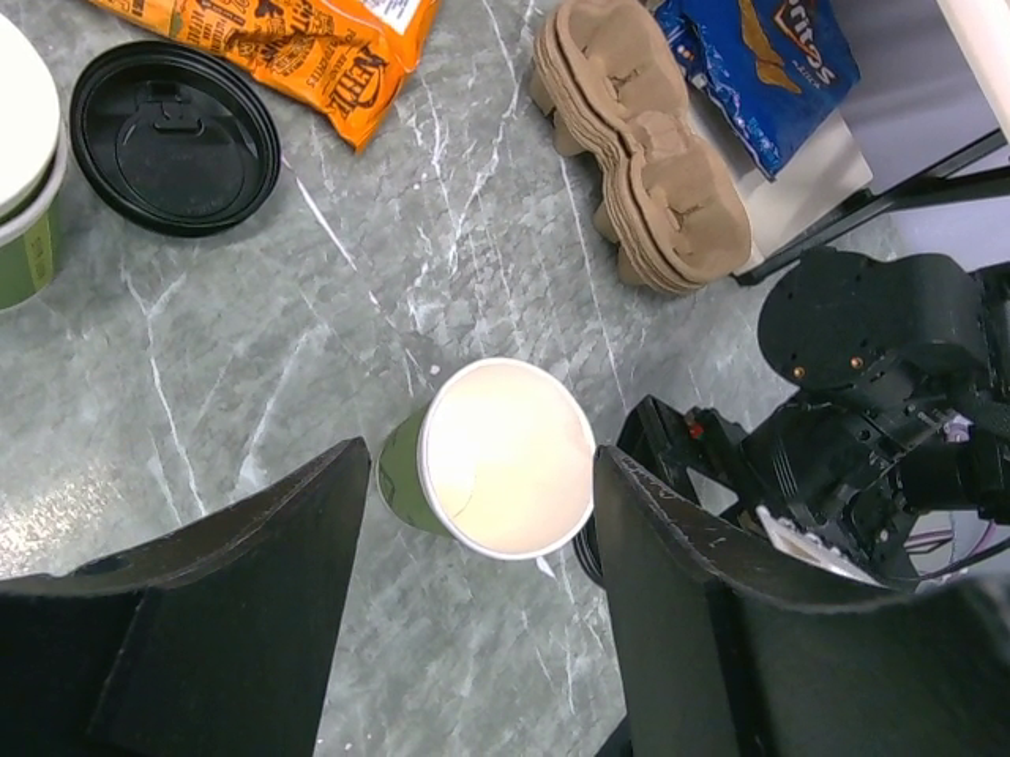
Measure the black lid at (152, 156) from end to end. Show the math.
Physical size ≈ 9.5 cm
Edges: (106, 203), (236, 73)
Size in pixels = √((236 - 106)² + (203 - 73)²) = 184 px
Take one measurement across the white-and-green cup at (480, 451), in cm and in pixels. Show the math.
Physical size ≈ 8.6 cm
Edges: (433, 400), (565, 543)
Size in pixels = √((565 - 433)² + (543 - 400)²) = 195 px
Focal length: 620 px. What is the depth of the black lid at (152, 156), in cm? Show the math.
Depth = focal length × physical size / size in pixels = 620 × 9.5 / 184 = 32.0 cm
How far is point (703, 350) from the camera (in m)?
0.501
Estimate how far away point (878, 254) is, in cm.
66.9
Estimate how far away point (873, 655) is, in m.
0.044
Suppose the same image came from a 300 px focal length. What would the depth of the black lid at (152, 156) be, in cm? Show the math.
Depth = focal length × physical size / size in pixels = 300 × 9.5 / 184 = 15.5 cm
